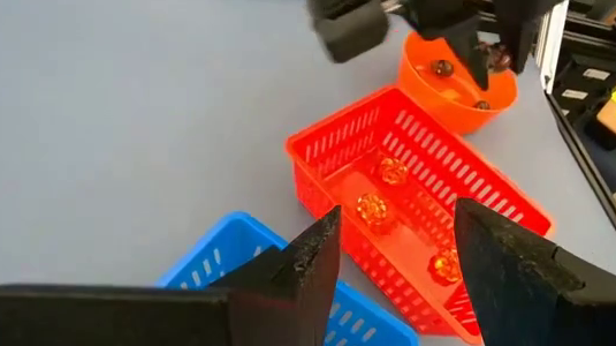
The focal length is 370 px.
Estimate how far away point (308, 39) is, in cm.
38.1
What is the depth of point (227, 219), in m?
0.182
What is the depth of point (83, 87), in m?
0.271
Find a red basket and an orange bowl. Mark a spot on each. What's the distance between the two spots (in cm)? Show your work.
Red basket: pixel (381, 129), depth ≈ 30.5 cm
Orange bowl: pixel (453, 105), depth ≈ 31.7 cm
Difference in the image plane ≈ 6.5 cm
Depth difference = 31.7 − 30.5 = 1.2 cm
Total distance = √(difference in the image plane² + depth difference²) = √(6.5² + 1.2²) = 6.6 cm
